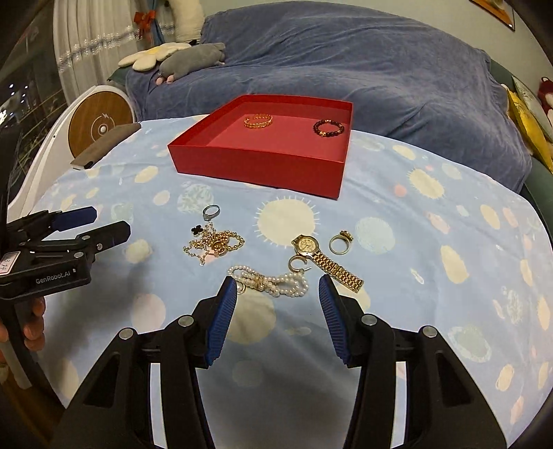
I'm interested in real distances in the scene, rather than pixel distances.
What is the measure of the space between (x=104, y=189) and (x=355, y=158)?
432mm

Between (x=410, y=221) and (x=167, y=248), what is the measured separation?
272mm

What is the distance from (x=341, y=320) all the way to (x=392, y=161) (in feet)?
0.989

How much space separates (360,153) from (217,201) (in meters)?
0.227

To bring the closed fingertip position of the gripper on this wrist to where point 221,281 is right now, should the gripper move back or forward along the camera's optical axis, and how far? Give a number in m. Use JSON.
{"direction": "forward", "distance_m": 0.050}

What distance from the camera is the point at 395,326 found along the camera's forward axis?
14.2 cm

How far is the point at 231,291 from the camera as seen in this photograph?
108 millimetres

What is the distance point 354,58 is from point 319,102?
812 millimetres

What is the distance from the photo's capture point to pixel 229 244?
20.7 centimetres

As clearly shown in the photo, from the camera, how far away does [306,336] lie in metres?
0.145

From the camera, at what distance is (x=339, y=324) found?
0.080 m

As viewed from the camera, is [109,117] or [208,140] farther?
[109,117]

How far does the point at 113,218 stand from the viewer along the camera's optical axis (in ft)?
0.779

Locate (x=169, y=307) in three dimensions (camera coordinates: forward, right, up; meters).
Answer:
(0.162, -0.095, -0.074)

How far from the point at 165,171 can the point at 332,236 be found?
0.269 metres

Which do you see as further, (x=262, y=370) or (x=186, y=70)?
(x=186, y=70)

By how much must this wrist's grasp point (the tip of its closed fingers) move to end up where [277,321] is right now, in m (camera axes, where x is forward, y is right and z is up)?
(0.025, -0.001, -0.040)

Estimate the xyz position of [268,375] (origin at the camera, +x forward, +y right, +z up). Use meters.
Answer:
(0.126, -0.006, -0.110)

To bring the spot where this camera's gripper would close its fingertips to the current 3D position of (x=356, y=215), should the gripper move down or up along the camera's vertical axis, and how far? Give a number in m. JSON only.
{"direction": "up", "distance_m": 0.047}

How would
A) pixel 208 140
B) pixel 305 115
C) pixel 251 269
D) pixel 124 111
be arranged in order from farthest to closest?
pixel 124 111 > pixel 305 115 > pixel 208 140 > pixel 251 269

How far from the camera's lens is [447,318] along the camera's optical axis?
0.443ft

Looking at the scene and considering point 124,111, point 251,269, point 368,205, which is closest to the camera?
point 251,269

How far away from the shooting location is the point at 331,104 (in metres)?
0.357

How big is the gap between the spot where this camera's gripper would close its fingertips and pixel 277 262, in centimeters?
6.2

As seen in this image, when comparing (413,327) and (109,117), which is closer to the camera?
(413,327)

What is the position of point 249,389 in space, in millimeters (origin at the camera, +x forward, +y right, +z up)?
(119, -20, -120)

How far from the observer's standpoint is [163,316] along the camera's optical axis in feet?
0.509
